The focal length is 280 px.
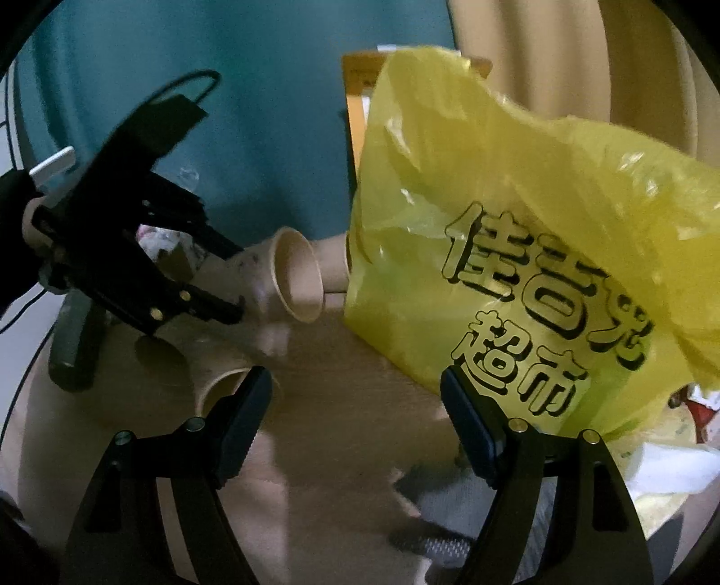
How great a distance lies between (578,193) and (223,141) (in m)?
0.44

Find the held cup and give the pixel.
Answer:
(293,279)

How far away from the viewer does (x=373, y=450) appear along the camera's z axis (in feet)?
0.61

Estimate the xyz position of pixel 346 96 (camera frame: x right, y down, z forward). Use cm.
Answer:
(-0.9, -20.9, 23.4)

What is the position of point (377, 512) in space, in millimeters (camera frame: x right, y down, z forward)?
(15, 150, 148)

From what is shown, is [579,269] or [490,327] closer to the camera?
[579,269]

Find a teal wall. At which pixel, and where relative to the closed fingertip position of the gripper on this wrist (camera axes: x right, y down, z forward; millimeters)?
(225, 113), offset (-189, -301, 175)

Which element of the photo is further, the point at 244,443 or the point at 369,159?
the point at 369,159

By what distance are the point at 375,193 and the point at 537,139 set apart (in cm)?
12.7

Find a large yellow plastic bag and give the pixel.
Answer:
(518, 270)

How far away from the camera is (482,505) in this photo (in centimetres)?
10.3

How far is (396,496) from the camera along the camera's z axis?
0.511ft

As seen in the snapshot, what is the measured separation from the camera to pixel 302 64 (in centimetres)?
24.1

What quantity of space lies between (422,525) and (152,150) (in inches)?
10.22

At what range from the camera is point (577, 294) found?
0.13m

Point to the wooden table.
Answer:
[342, 405]

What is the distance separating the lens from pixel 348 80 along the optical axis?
21.0 cm

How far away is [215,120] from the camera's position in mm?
314

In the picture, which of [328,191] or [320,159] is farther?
[328,191]

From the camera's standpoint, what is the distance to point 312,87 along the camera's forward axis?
0.26 metres

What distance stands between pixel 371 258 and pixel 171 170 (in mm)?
393
